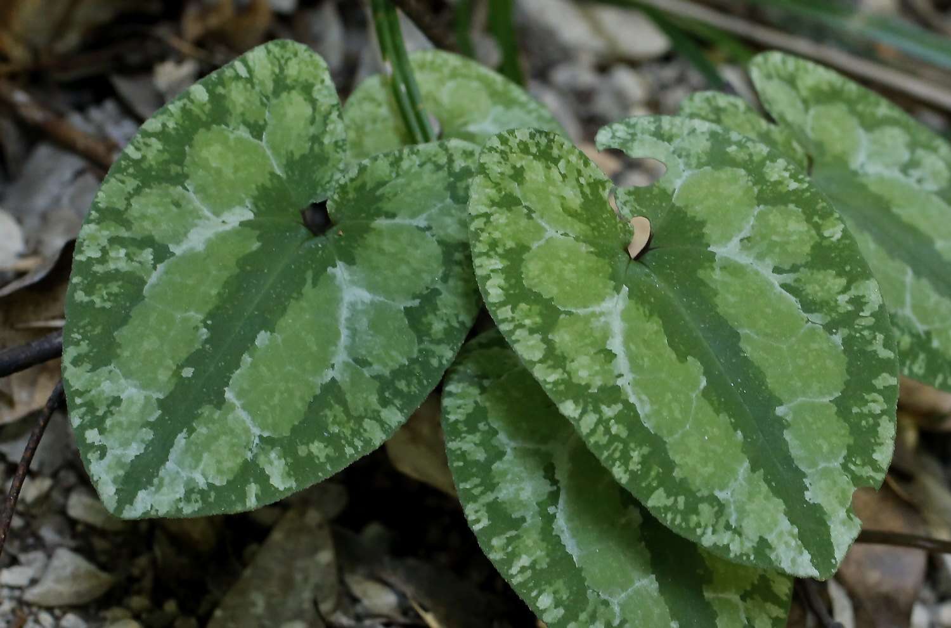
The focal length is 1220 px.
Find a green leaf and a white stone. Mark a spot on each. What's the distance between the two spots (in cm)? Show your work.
Green leaf: at (258, 293), depth ≈ 21.1 cm
White stone: at (68, 582), depth ≈ 22.8 cm
Difference across the image ≈ 6.6 cm
Depth difference = 22.8 − 21.1 = 1.7 cm
Distance = √(difference across the image² + depth difference²) = √(6.6² + 1.7²) = 6.8 cm
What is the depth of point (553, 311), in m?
0.201
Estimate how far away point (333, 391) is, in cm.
20.6
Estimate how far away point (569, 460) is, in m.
0.217
